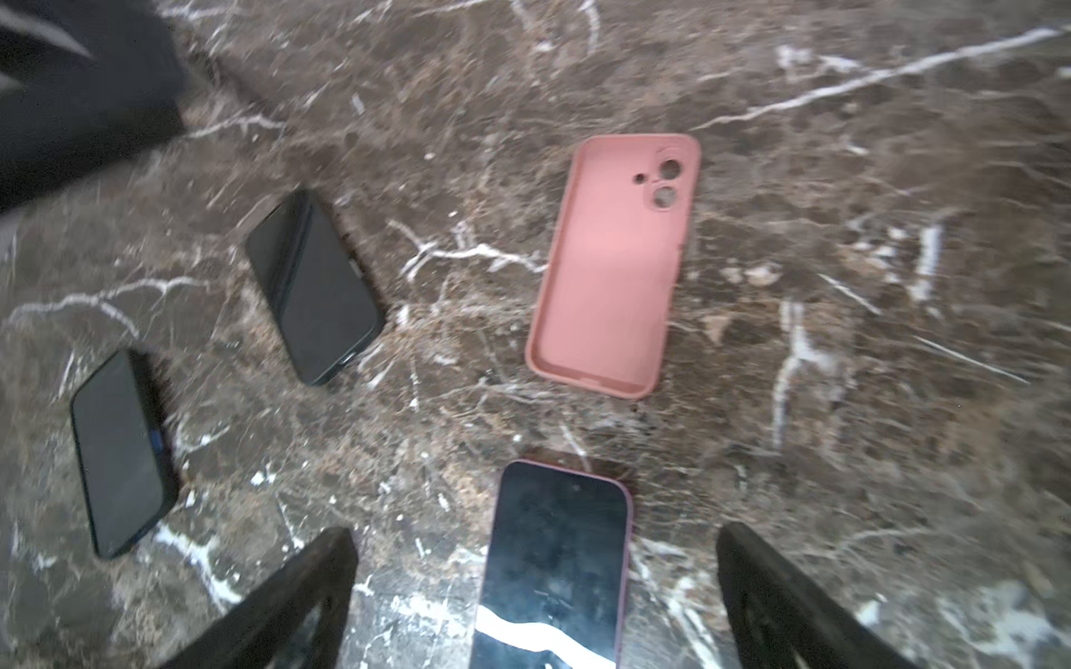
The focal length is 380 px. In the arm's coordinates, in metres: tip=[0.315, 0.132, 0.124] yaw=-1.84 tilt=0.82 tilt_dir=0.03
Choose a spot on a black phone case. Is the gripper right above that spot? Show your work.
Black phone case: at (117, 531)
Spot straight below the gripper: (592, 500)
Error right in the picture ≈ -0.351 m
Error up in the picture ≈ -0.028 m
Picture right, in the arm's axes = (cos(yaw), sin(yaw)) = (cos(-1.84), sin(-1.84)) = (-0.266, -0.964)
Picture up, in the arm's axes = (-sin(yaw), cos(yaw)) = (0.964, -0.266)
Move = error right × picture right + error up × picture up = -0.351 × (-0.266, -0.964) + (-0.028) × (0.964, -0.266) = (0.066, 0.346) m
New position = tip + move = (0.315, 0.132) + (0.066, 0.346) = (0.381, 0.478) m
Distance to move = √(0.066² + 0.346²) = 0.352 m
Lined up (within 0.02 m)? 0.352 ≥ 0.02, so no
